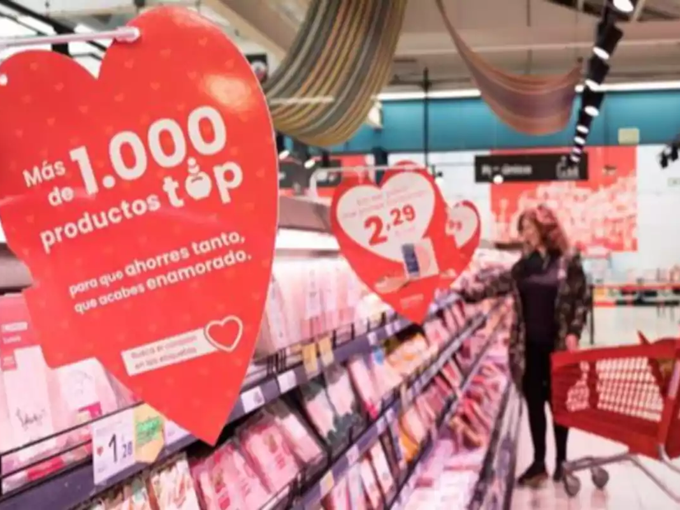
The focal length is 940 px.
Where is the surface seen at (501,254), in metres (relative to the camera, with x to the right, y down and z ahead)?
(1.72, 0.00, 10.00)

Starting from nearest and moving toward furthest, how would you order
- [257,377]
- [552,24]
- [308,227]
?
1. [257,377]
2. [308,227]
3. [552,24]

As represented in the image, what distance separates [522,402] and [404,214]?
18.1ft

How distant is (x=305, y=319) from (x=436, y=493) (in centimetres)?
168

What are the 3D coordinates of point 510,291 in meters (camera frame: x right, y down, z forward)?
(1.44, 0.30, 7.95)

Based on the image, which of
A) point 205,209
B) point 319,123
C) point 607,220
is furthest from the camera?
point 607,220

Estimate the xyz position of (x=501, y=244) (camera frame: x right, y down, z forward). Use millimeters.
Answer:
(2335, -152, 13636)

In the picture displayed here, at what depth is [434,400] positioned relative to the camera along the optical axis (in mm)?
4783

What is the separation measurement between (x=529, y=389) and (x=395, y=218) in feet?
9.72

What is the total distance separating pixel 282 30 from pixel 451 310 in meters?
4.51

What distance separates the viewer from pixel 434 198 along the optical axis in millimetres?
3535

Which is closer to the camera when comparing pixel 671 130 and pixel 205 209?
pixel 205 209

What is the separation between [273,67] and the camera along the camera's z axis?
1233cm

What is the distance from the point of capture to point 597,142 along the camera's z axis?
1771 centimetres

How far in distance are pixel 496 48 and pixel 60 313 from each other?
1009cm

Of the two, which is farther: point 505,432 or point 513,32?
point 513,32

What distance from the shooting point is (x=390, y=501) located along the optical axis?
3.35 m

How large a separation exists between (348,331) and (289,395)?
0.35 metres

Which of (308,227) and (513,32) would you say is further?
(513,32)

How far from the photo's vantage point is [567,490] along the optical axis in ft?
18.7

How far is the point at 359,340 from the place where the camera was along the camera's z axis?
302 cm

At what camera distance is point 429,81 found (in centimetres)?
1632

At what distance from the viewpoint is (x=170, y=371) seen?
3.69ft
